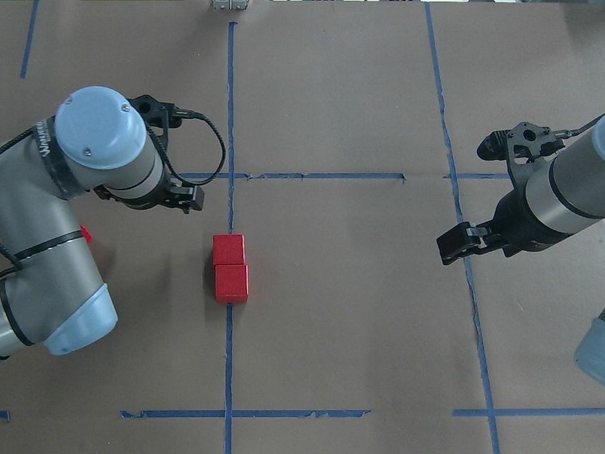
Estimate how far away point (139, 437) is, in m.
0.74
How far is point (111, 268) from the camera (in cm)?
83.4
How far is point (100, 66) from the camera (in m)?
0.98
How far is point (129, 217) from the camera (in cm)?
87.0
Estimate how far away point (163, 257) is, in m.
0.85
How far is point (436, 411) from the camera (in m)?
0.76
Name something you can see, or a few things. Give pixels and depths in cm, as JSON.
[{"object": "red block", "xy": [227, 248], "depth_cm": 79.5}, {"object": "red block from side", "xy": [231, 280], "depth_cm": 77.9}]
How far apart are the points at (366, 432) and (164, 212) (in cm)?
47.6
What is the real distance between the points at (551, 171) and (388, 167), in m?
0.42
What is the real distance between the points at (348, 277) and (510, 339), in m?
0.27
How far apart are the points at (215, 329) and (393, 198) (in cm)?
38.8
